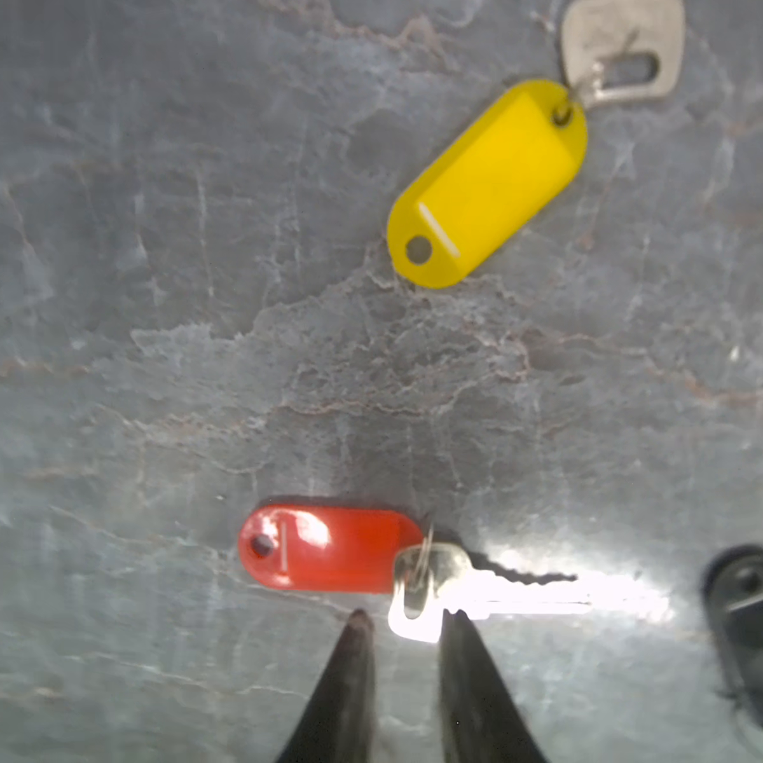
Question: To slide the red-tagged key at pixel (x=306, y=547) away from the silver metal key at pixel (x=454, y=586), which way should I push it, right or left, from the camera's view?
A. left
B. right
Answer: A.

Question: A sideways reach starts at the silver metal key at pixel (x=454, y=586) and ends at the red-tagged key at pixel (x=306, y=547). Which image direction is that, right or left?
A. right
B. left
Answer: B.

